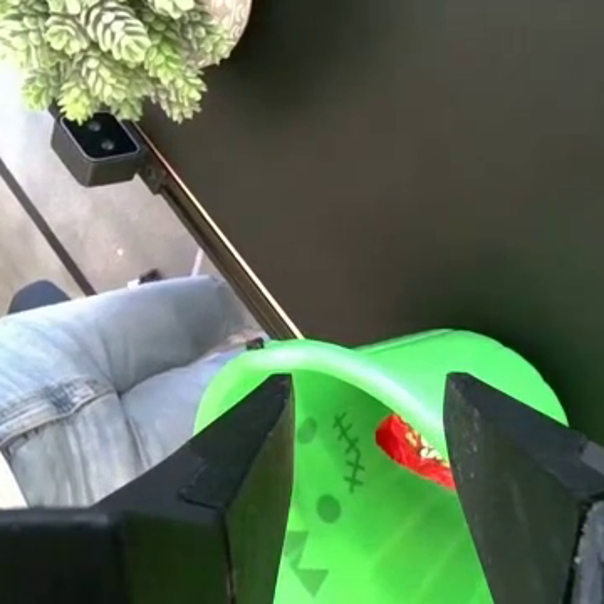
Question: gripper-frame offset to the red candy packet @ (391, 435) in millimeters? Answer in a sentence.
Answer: Getting the fingertips onto the red candy packet @ (391, 435) requires moving 22 millimetres right, 103 millimetres down and 137 millimetres forward.

